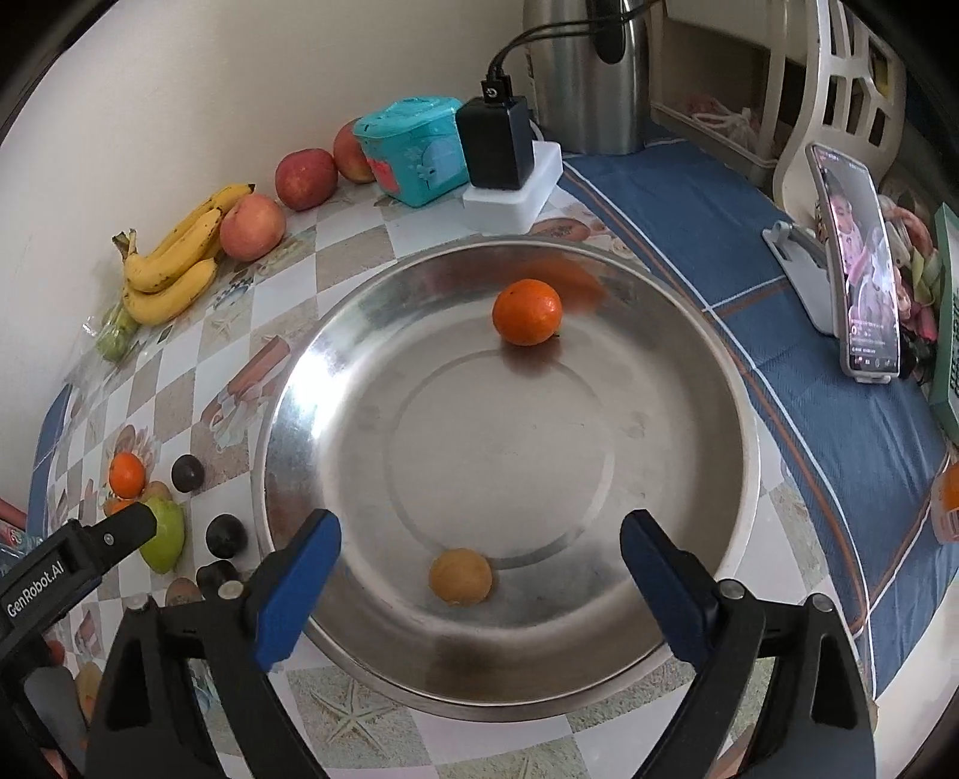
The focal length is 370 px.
[request] Any idea how wide the small orange seen at (527,309) is?
[reply] 36 mm.
[request] Quick one: depth of the small orange seen at (527,309)?
[reply] 174 mm.
[request] how far is it the small brown longan seen at (461,574) to the metal bowl seen at (437,436)
[reply] 73 mm.
